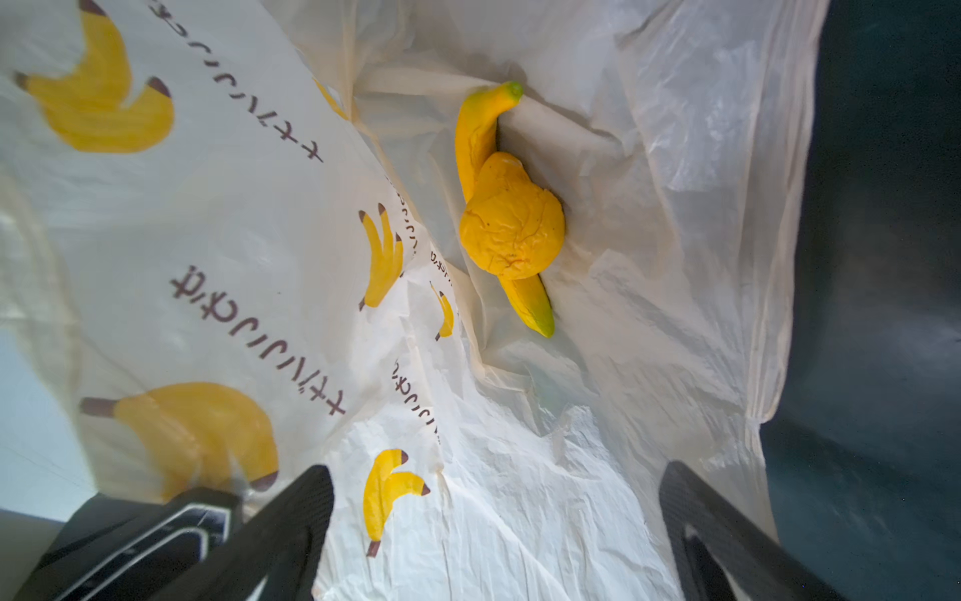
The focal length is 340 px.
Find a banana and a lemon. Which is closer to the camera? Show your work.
Banana: at (476, 135), depth: about 23.1 cm
Lemon: at (512, 229), depth: about 20.5 cm
Depths: 20.5 < 23.1
Answer: lemon
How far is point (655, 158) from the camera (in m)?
0.135
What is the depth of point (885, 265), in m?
0.102
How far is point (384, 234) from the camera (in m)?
0.205
